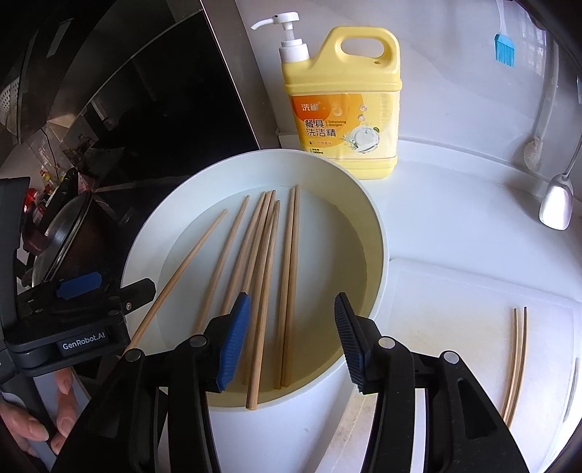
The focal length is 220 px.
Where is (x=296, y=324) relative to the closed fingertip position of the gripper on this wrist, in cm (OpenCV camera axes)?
(0.3, 3.4, 7.1)

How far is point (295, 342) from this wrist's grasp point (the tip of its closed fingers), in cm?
7.9

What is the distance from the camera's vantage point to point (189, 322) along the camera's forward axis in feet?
0.728

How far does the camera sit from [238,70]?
22.3 centimetres

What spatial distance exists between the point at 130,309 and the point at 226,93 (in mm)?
277

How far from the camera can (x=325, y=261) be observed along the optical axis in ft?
0.749

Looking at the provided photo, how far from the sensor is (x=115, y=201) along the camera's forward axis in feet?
1.636

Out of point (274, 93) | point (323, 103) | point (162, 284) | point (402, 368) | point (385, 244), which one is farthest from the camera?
point (274, 93)

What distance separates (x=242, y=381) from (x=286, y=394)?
0.257ft

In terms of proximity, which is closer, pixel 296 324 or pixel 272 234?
pixel 296 324

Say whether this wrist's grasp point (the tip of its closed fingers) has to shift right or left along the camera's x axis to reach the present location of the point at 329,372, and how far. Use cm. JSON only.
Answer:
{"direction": "right", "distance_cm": 2.2}

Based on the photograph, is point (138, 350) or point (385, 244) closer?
point (138, 350)

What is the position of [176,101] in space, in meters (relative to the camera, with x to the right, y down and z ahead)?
(-0.179, -0.227, 0.257)

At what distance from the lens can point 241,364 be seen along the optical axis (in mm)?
188

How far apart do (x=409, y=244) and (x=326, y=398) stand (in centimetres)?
19.1

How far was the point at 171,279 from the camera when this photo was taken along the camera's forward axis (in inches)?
8.31

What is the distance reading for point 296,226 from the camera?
255mm

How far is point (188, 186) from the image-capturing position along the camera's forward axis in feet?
0.906

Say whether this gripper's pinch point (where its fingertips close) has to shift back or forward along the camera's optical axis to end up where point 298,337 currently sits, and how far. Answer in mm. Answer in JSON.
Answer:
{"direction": "forward", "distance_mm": 64}

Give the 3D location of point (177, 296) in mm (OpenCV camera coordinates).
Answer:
(-141, 59, 244)

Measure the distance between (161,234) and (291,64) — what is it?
27.1cm

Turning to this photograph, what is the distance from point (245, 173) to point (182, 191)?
91 mm

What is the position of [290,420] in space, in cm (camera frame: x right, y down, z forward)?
(-0.2, 16.5, 16.9)

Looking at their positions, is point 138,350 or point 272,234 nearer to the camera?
point 138,350

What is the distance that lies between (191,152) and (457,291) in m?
0.454

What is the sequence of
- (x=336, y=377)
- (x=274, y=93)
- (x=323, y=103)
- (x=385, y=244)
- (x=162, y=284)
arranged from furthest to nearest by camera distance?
(x=274, y=93), (x=162, y=284), (x=323, y=103), (x=336, y=377), (x=385, y=244)

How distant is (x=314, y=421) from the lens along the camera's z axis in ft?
0.539
